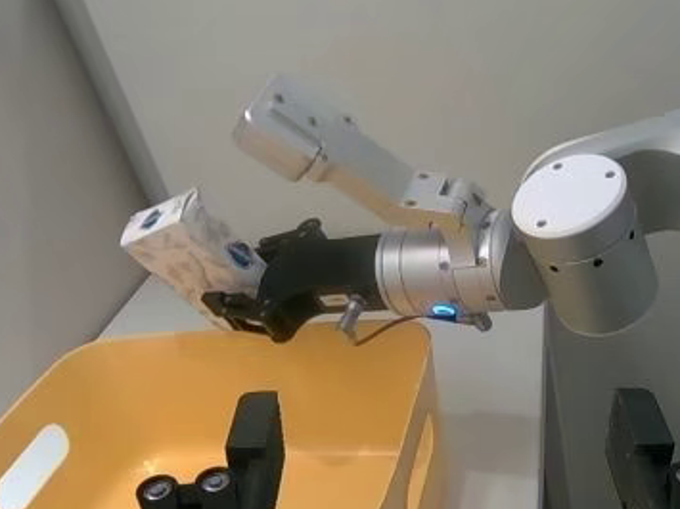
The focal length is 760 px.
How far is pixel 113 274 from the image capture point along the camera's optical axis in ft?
2.878

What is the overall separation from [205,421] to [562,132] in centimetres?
45.3

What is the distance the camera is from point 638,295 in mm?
359

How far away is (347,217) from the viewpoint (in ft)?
2.833

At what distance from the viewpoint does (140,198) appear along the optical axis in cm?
95.0

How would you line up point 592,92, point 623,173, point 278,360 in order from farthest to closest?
point 592,92 → point 278,360 → point 623,173

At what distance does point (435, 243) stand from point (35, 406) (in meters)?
0.292

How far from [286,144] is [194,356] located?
0.668 ft

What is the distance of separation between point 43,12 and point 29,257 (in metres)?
0.255

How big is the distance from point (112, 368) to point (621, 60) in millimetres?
528

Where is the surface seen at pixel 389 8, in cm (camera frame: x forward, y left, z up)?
(74.0, -4.9, 23.2)

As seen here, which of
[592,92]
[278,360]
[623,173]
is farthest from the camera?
[592,92]

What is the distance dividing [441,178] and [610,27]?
0.396m

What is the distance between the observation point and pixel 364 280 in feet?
1.410

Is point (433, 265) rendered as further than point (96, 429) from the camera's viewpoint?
No

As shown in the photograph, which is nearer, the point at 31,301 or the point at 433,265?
the point at 433,265

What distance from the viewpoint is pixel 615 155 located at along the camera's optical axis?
0.357 meters

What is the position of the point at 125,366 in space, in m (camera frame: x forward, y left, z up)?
(0.540, 0.149, -0.079)

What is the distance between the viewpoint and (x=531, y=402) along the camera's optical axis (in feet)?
1.836

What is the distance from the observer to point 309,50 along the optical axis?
2.563 ft

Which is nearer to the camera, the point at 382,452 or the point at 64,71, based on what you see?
the point at 382,452

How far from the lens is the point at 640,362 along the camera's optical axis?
2.828 ft

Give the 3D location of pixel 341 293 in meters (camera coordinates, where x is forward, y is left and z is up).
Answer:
(0.443, -0.002, -0.023)
